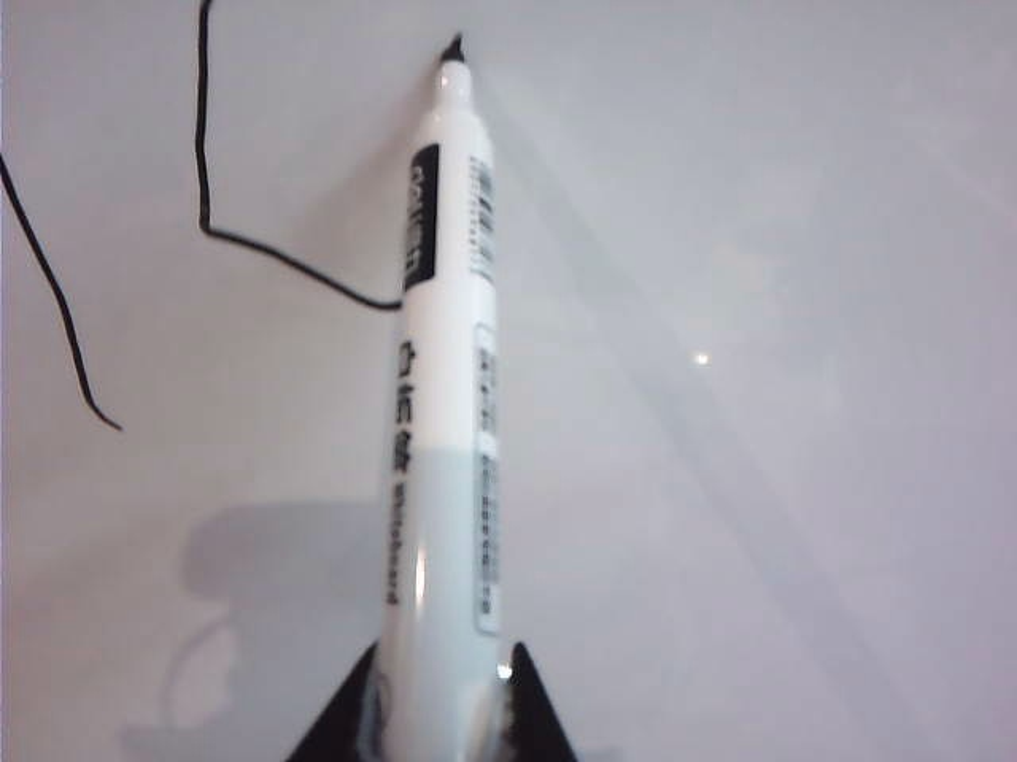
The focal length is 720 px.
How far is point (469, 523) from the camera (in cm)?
9.1
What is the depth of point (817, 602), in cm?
20.7
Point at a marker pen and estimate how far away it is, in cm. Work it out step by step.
Position in the image: (447, 396)
Edges: (396, 406), (495, 404)
Apparent span = √((495 - 396)² + (406 - 404)²) = 99 px
Real span ≈ 1.4 cm
Depth = focal length · real span / apparent span = 720 · 1.4 / 99 = 10.2 cm
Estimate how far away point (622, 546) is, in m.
0.21
